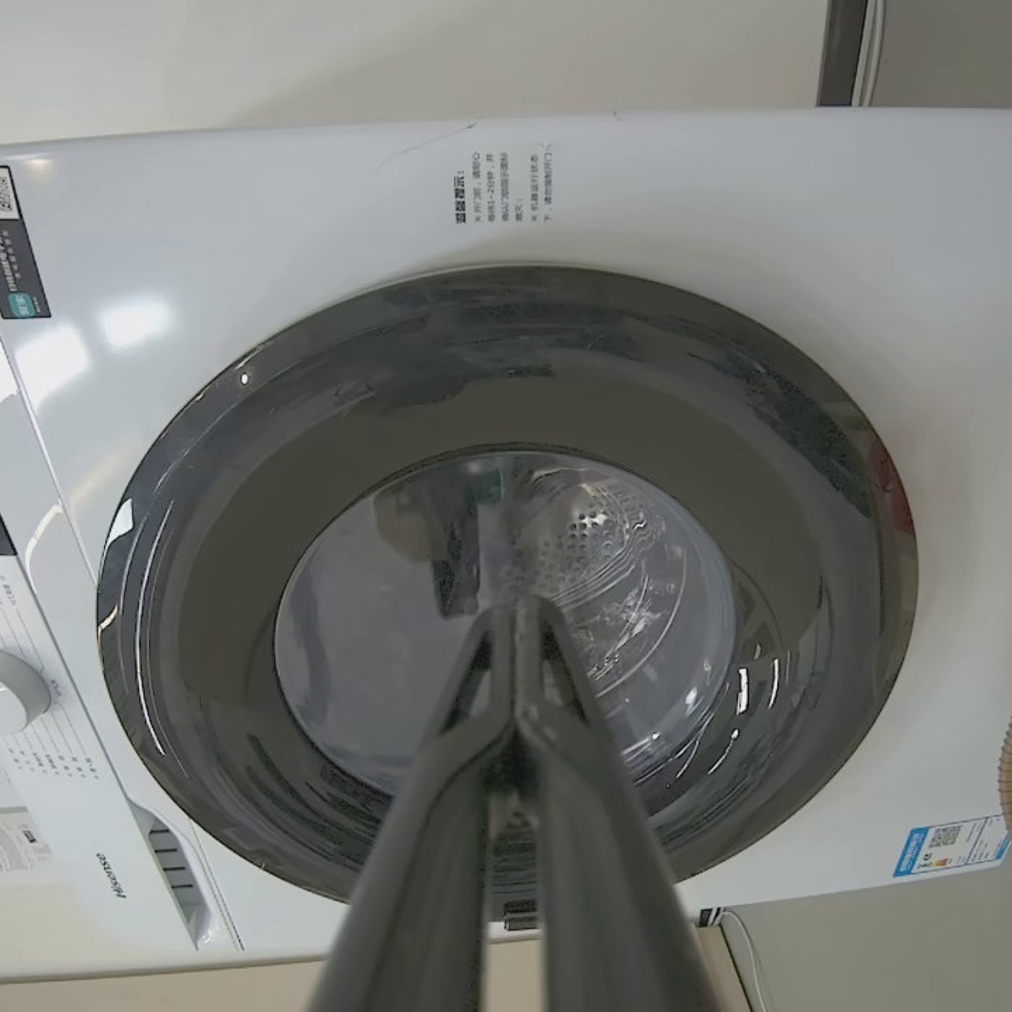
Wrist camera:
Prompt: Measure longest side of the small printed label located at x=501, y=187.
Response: Roughly 0.047m at its longest.

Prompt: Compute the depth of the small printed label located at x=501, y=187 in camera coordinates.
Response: 0.313m or so.

